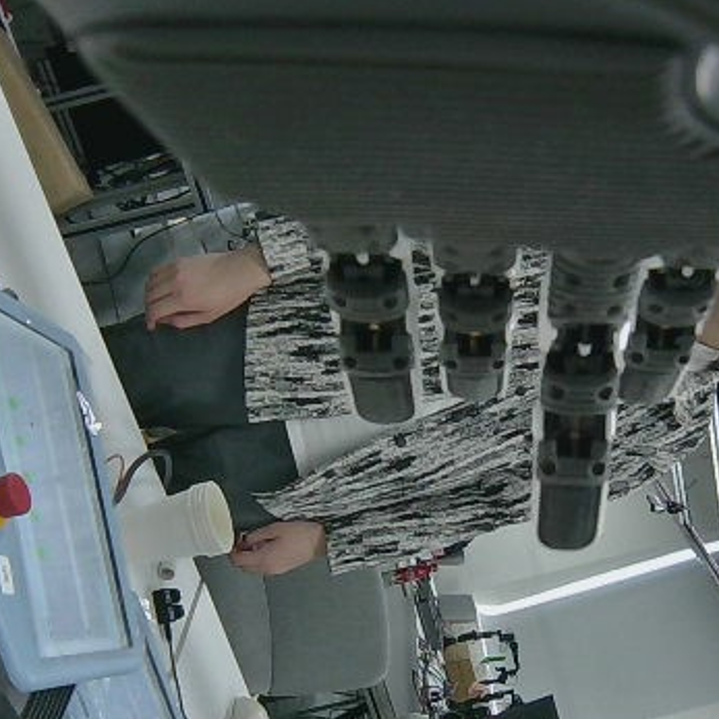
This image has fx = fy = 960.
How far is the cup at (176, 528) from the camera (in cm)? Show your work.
True size ≈ 7.0 cm
Edge pixels: (170, 495), (183, 558)
Size in the image = sqrt((183 - 170)^2 + (558 - 495)^2) = 64 px
Distance from the camera = focal length * true size / size in the image = 960 * 7.0 / 64 = 105.0 cm
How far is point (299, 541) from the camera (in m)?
1.447
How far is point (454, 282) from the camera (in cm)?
18.4
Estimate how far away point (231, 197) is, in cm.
9.4
